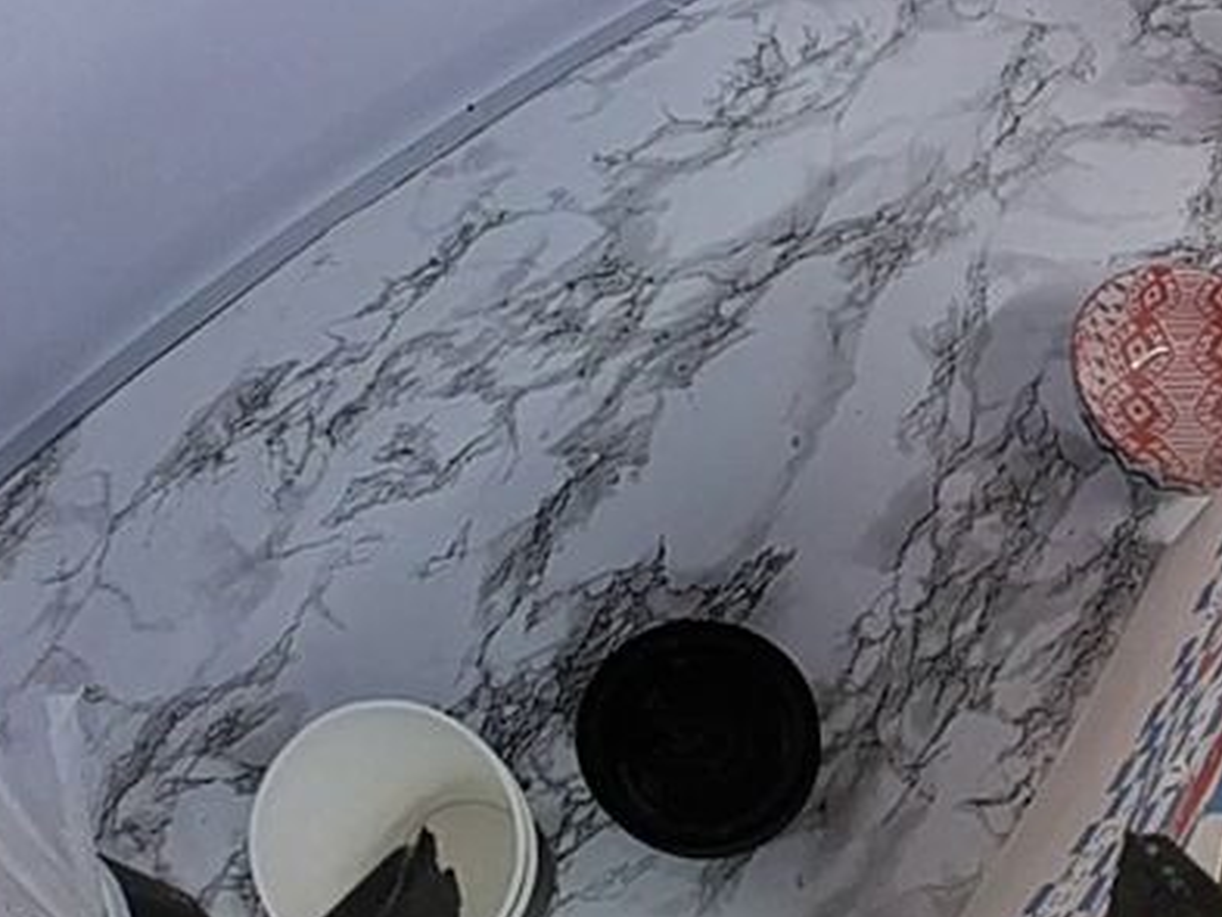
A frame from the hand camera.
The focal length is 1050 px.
> Judging by the image, how wide do you think the black lid @ (701, 725) is? (Unit: cm) Tell me briefly.
I'd estimate 9.0 centimetres.
> Compare the depth of the cup @ (374, 772) and the black lid @ (701, 725). Which is farther? Tell me briefly.
Farther: the black lid
> How far does the black lid @ (701, 725) sit from the cup @ (374, 772)? (Unit: cm) Tell me briefly.
It's about 12.5 centimetres.
